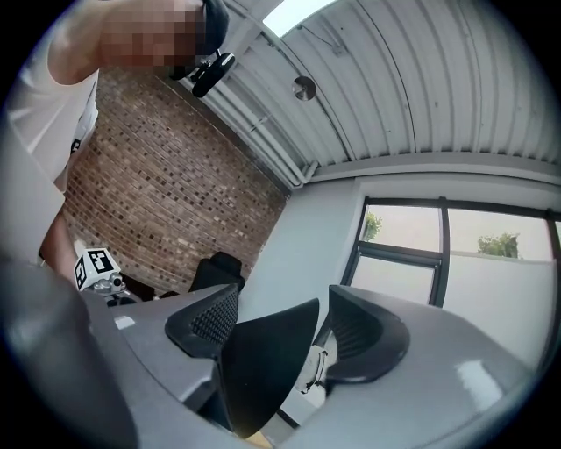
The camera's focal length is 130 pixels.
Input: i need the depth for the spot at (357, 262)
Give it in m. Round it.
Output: 1.26 m
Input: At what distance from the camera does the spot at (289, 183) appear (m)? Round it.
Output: 1.99 m
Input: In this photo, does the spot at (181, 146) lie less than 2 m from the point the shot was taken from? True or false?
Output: true
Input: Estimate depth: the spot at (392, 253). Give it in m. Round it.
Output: 1.05 m
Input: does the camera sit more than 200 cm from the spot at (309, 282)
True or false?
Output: false
